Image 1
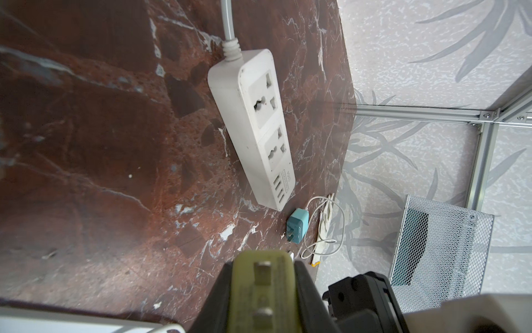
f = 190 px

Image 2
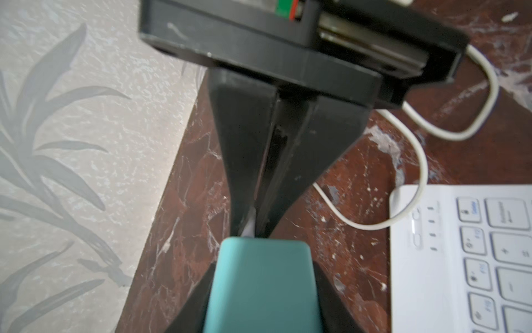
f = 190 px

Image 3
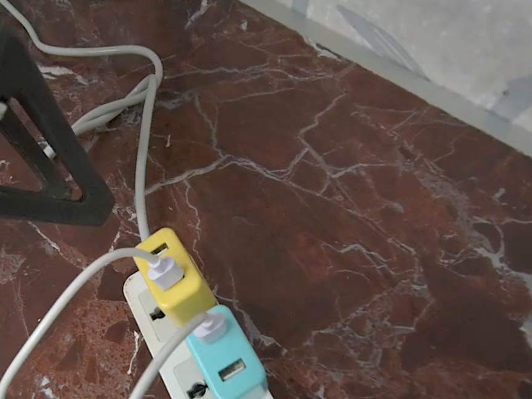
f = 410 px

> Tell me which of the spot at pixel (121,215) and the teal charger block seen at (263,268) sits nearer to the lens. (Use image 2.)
teal charger block seen at (263,268)
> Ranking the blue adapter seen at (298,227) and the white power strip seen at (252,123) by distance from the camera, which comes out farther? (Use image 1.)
blue adapter
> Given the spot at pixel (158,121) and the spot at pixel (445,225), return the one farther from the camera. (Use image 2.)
spot at pixel (158,121)
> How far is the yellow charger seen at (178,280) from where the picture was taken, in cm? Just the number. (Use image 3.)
19.6
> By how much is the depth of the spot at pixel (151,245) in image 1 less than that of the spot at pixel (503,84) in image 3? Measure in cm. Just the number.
23.6
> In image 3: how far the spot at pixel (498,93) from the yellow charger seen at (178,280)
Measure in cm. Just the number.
29.8
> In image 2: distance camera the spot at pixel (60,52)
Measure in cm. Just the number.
36.3
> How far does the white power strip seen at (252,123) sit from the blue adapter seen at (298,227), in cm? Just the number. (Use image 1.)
22.3
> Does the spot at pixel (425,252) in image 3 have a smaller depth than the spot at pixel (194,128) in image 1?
Nope
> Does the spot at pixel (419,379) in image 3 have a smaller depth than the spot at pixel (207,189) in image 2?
Yep
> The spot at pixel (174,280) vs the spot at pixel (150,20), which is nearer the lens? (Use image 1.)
spot at pixel (150,20)
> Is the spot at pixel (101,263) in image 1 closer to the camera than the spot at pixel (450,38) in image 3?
Yep
